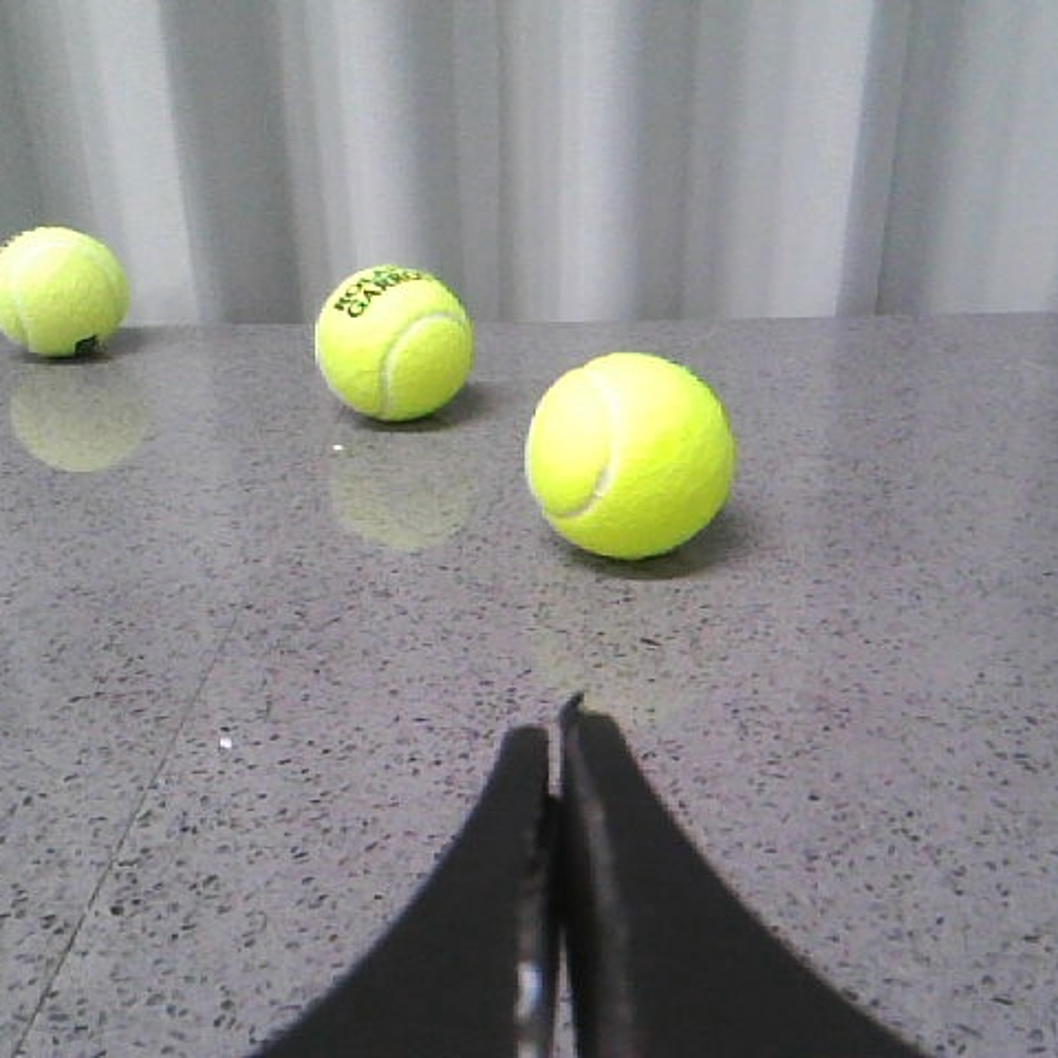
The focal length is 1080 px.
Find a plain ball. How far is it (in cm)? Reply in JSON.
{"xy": [631, 452], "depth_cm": 32.2}
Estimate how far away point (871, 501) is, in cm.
39.8
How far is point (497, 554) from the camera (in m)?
0.36
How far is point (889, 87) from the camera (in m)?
0.61
